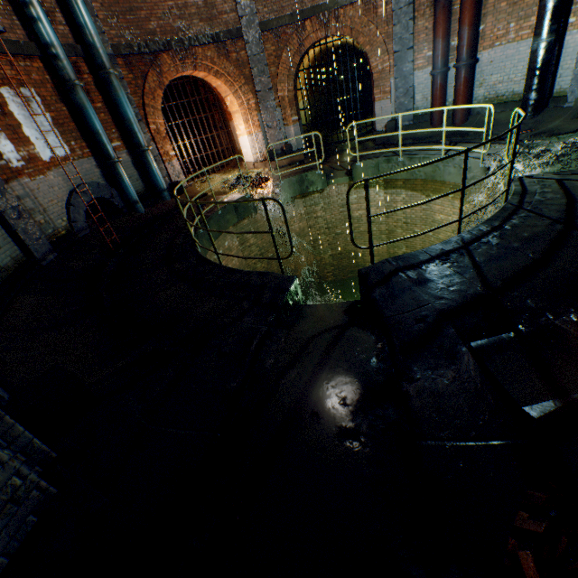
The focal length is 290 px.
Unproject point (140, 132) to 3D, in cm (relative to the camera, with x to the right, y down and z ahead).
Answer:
(-491, -518, 955)

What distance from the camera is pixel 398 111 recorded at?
11.5 m

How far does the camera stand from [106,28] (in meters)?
8.86

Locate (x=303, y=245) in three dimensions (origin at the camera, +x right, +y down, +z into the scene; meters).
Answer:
(0.63, -1.86, 12.29)

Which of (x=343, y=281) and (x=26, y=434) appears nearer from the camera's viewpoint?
(x=26, y=434)

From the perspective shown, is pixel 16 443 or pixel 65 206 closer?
pixel 16 443

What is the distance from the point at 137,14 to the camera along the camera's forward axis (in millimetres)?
9367

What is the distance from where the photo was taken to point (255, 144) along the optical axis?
1285cm

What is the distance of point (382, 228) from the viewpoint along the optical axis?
37.9 ft

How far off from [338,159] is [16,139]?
10331 mm

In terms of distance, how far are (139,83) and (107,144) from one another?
2934 millimetres

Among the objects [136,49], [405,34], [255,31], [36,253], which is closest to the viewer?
[36,253]

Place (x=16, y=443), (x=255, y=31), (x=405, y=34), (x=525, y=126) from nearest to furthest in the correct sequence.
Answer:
(x=16, y=443) → (x=525, y=126) → (x=405, y=34) → (x=255, y=31)

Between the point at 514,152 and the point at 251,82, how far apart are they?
10753 millimetres

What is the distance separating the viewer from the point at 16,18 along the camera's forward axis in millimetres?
7121

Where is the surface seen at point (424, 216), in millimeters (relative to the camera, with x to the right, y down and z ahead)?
(4759, -2563, 10188)

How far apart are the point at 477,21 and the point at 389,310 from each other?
1124 centimetres

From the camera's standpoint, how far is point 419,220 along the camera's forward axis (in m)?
10.4

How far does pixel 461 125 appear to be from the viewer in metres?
10.1

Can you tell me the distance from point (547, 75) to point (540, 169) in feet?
11.9

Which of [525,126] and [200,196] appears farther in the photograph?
[200,196]

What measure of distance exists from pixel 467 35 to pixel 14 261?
13563 mm

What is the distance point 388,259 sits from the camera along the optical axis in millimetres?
4305
